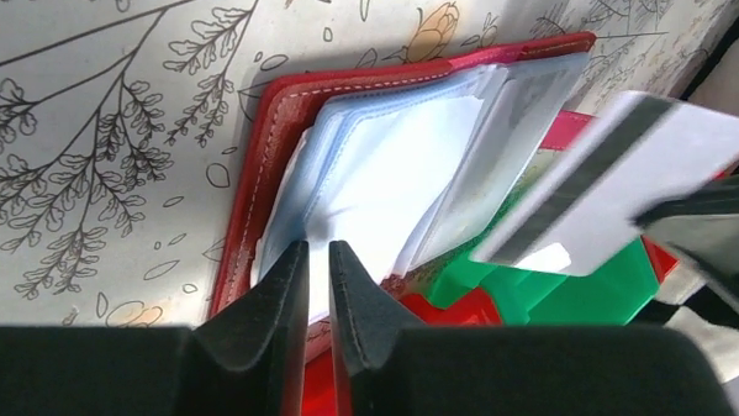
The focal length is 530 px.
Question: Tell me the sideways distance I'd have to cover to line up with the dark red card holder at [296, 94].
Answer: Left: 4 millimeters

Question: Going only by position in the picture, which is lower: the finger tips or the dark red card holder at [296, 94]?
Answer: The finger tips

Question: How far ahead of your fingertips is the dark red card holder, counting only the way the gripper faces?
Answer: 5 millimeters

